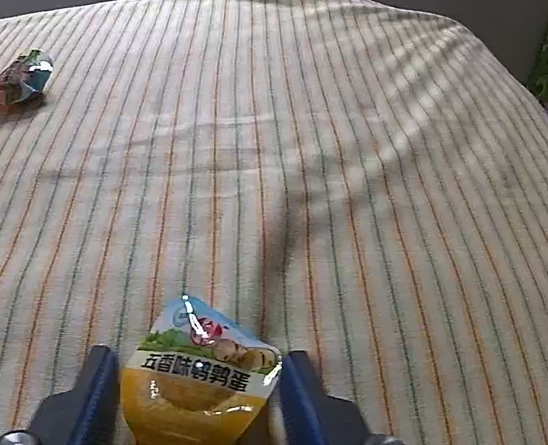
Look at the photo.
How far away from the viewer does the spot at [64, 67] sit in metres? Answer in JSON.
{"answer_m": 0.229}
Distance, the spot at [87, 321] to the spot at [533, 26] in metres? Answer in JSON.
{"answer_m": 0.834}
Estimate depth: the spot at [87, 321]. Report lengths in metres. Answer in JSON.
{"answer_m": 0.125}
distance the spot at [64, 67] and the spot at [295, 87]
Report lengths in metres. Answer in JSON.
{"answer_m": 0.135}
